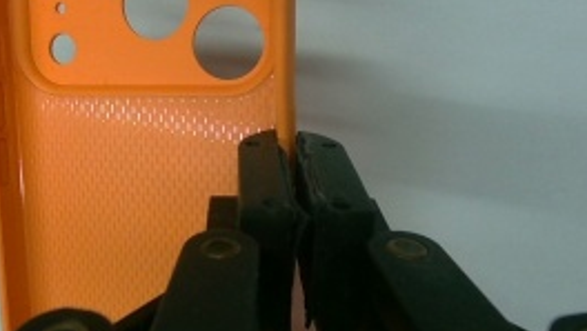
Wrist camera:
Between the spot at pixel (x=301, y=27) and the spot at pixel (x=227, y=116), which is nearer the lens?
=> the spot at pixel (x=227, y=116)
Range to the spot at pixel (x=474, y=43)? A rough figure will do.
=> 140 mm
nearer the camera? the spot at pixel (x=310, y=78) or the spot at pixel (x=199, y=147)
=> the spot at pixel (x=199, y=147)
Find the depth of the spot at pixel (x=156, y=147). A rough figure will do.
=> 98 mm
Please estimate how far the spot at pixel (x=301, y=27) lies from the spot at pixel (x=474, y=43). A rough figure will do.
=> 50 mm
